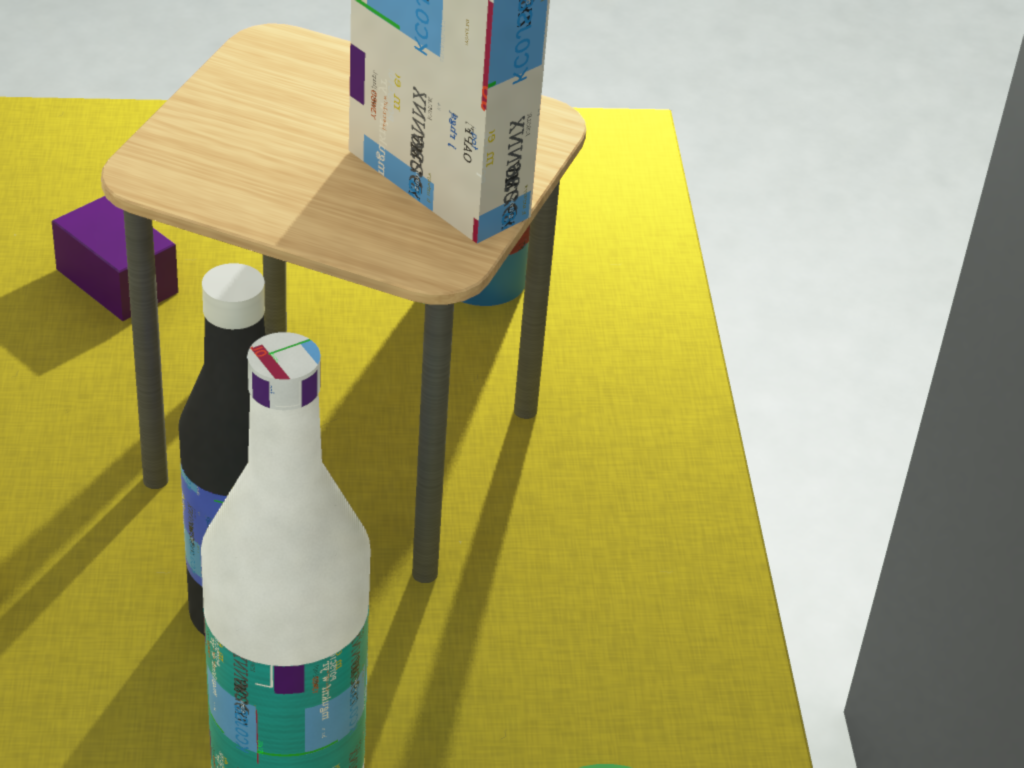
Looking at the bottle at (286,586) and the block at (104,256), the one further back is the block.
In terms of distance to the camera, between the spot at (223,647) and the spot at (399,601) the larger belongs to the spot at (399,601).
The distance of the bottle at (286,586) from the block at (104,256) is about 474 millimetres.
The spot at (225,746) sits 980 millimetres from the camera.
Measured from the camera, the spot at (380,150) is 1082 millimetres away.
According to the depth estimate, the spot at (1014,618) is 1555 millimetres from the camera.
